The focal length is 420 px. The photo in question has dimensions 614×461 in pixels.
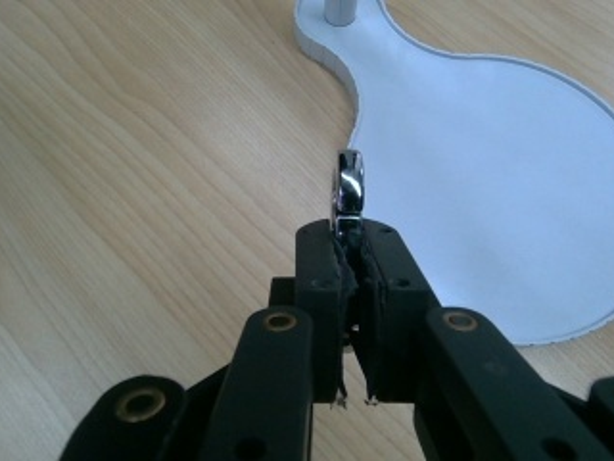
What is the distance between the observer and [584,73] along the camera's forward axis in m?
0.260

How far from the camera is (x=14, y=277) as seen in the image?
0.226 metres

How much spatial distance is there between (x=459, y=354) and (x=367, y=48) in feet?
0.760

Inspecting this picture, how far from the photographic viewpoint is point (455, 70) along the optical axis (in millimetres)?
248

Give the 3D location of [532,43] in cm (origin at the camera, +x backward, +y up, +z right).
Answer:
(-26.8, 12.2, 14.6)

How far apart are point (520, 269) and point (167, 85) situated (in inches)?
9.09

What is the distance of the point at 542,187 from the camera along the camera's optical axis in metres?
0.223

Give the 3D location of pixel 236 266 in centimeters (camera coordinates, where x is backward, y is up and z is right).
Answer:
(-22.5, -1.9, -3.8)

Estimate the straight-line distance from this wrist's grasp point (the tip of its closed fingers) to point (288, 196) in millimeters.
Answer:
128

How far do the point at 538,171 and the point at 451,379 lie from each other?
203mm

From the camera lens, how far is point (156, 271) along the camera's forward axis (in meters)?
0.225

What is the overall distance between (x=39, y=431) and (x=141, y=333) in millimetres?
64

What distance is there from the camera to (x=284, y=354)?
64 millimetres

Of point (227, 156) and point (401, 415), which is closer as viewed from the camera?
point (401, 415)

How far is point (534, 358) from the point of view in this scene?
0.207 meters

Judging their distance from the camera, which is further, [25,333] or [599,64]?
[599,64]

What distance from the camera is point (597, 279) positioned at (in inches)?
8.12

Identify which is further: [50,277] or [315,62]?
[315,62]

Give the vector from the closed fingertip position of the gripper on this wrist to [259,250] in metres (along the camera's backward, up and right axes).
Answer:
(-0.115, -0.005, -0.035)

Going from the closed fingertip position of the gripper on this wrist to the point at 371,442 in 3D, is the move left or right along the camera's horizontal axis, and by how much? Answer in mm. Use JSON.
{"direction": "right", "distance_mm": 21}

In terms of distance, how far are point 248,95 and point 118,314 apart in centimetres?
14.8

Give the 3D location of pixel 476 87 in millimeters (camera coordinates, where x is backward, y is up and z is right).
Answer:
(-245, 84, 100)

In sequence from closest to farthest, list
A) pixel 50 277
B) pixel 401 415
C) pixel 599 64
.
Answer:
pixel 401 415
pixel 50 277
pixel 599 64

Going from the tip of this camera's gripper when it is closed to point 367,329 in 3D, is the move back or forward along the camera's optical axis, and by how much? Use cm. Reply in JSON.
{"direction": "back", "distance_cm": 2.7}

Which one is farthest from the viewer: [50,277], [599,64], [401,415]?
[599,64]

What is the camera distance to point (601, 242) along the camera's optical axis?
213mm

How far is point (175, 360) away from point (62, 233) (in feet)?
0.321
